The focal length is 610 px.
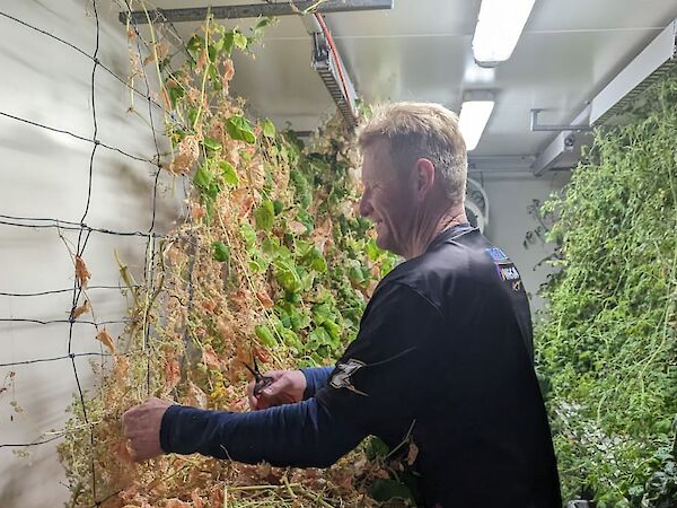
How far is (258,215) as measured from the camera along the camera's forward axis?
1.74 meters

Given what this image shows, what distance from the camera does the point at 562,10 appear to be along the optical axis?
190 cm

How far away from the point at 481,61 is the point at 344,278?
941mm

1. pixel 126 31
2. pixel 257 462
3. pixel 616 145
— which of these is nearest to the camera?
pixel 257 462

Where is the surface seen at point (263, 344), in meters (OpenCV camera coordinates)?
(-0.19, 0.23, 1.53)

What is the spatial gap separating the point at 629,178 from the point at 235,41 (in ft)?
6.06

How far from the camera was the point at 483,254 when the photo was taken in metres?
1.19

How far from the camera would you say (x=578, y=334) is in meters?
2.89

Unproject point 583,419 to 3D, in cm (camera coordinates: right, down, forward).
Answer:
(88, 60, 218)

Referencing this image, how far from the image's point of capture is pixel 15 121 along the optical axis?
1130 mm

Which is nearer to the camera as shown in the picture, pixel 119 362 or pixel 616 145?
pixel 119 362

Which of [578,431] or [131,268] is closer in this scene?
[131,268]

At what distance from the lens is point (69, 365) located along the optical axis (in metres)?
1.28

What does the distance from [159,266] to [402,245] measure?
1.77ft

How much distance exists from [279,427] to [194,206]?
67 centimetres

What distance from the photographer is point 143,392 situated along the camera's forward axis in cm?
119

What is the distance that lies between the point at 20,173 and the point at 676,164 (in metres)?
2.21

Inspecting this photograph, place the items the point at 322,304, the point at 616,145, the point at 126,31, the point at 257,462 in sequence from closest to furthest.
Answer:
1. the point at 257,462
2. the point at 126,31
3. the point at 322,304
4. the point at 616,145

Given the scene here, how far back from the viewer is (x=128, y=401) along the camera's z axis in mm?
1115

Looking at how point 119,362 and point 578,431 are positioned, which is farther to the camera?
point 578,431

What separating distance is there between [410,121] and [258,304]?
0.63 m

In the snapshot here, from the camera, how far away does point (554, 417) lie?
2292mm

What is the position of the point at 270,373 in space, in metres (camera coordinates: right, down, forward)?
(-0.15, 0.27, 1.38)
